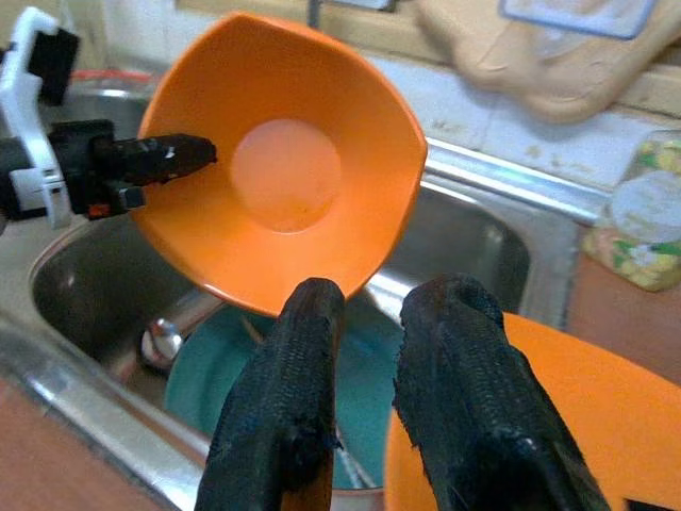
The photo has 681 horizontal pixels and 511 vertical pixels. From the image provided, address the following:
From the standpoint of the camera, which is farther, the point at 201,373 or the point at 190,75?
the point at 201,373

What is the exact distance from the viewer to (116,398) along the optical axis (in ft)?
0.754

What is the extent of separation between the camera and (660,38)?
391 mm

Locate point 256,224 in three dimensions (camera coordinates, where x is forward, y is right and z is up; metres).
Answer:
(0.355, -0.069, 0.023)

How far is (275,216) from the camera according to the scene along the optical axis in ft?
1.170

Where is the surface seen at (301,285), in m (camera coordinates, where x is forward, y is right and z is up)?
(0.098, -0.009, -0.008)

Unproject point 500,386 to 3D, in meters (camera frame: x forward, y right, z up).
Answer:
(0.061, 0.023, -0.020)

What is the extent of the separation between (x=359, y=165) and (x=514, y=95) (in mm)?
240

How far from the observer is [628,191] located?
1.188ft

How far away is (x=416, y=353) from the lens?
3.30 inches

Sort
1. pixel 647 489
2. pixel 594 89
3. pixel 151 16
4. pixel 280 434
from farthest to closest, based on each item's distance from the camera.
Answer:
pixel 151 16 > pixel 594 89 > pixel 647 489 > pixel 280 434

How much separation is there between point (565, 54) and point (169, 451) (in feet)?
1.562

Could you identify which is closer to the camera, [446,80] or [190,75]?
[190,75]

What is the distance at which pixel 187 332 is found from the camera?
45.4 centimetres

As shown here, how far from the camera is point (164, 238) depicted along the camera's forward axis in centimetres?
30.3

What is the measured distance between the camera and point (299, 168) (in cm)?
35.3

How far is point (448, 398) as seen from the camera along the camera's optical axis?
6.8 cm

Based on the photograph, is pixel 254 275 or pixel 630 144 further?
pixel 630 144

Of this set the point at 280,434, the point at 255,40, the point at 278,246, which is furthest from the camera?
the point at 278,246

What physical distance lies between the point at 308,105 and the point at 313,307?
0.926 feet

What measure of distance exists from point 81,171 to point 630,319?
402 millimetres

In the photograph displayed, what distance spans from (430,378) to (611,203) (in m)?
0.382

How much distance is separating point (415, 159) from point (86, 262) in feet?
0.937
